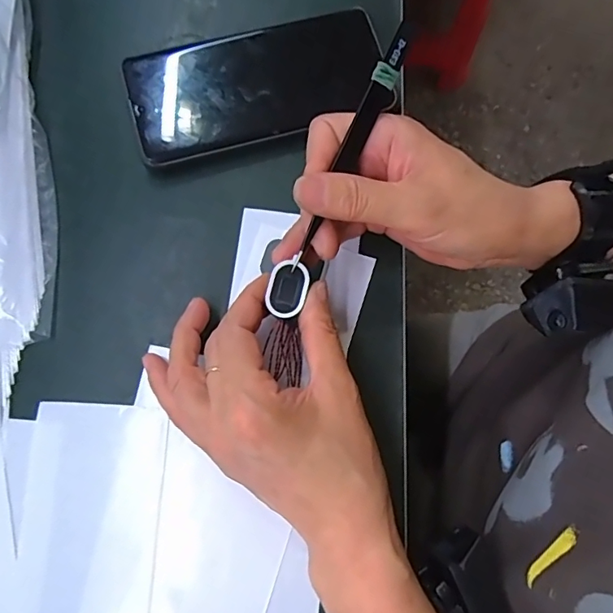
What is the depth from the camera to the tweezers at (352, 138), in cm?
24.5
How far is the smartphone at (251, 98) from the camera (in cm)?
30.8
